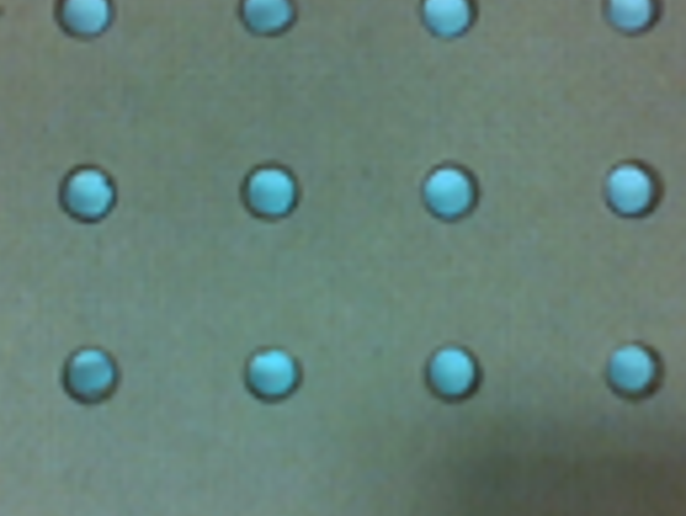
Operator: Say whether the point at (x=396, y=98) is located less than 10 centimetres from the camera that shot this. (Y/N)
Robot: N
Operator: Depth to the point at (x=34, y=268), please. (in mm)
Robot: approximately 221 millimetres
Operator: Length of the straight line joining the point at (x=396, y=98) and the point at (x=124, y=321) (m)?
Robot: approximately 0.048 metres
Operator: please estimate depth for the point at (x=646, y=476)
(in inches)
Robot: approximately 8.8 inches
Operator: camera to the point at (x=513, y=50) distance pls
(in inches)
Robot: approximately 8.9 inches
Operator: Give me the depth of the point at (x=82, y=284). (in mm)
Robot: approximately 222 millimetres
